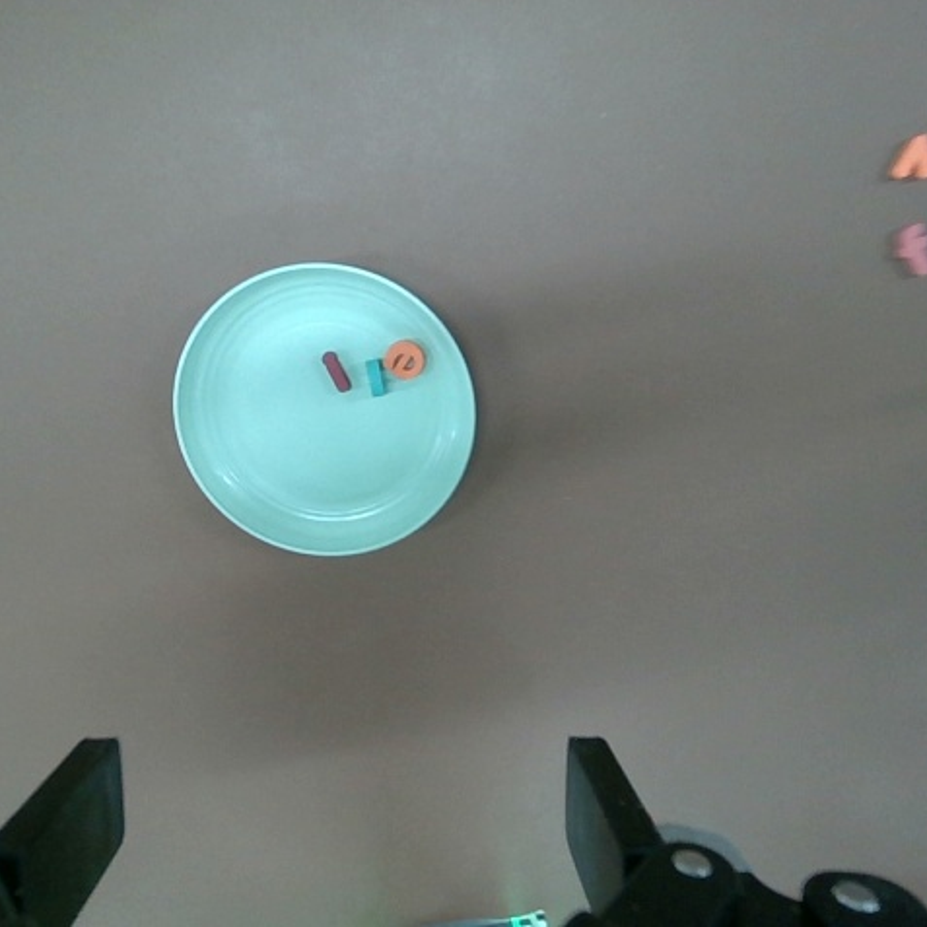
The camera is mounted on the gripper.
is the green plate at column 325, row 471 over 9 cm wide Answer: yes
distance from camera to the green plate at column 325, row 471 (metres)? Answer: About 0.522 m from the camera.
